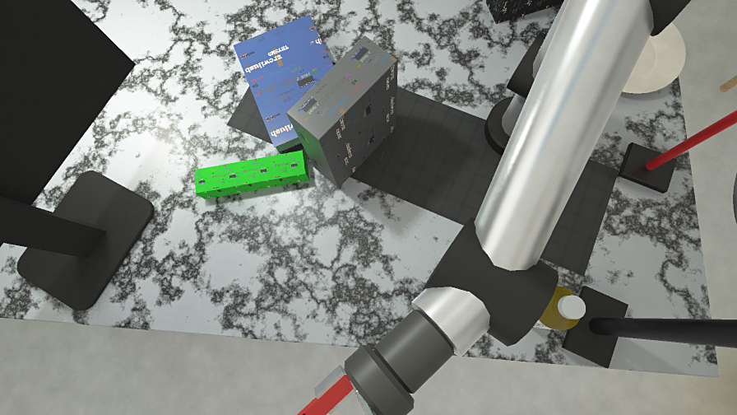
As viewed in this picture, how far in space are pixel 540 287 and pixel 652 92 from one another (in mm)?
623

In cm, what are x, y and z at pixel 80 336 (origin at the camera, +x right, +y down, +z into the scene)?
(-98.7, 44.1, 138.0)

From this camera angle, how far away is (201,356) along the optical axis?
1.342m

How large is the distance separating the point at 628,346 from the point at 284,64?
0.766 meters

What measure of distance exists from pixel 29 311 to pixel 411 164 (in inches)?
28.39

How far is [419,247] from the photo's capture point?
2.286 ft

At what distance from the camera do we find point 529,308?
33.9cm

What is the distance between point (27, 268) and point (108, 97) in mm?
351

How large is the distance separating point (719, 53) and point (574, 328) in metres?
1.547

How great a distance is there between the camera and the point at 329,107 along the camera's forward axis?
0.541 m

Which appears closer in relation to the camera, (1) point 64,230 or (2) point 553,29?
(2) point 553,29

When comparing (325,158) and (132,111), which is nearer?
(325,158)

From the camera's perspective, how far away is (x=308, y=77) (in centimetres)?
75.9

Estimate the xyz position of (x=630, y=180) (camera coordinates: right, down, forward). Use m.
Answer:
(0.458, -0.047, 0.705)

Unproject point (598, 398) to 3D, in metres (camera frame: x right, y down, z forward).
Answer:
(0.712, 0.592, 1.248)

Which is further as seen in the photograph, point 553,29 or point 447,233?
point 447,233

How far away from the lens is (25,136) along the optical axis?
544 mm

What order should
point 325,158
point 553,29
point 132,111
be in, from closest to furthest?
point 553,29, point 325,158, point 132,111

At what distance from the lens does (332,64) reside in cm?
76.4

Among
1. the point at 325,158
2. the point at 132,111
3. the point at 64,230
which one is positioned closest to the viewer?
the point at 325,158

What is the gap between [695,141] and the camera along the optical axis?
586 mm

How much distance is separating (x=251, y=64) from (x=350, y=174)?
291mm

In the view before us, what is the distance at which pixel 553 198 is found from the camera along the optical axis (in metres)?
0.329
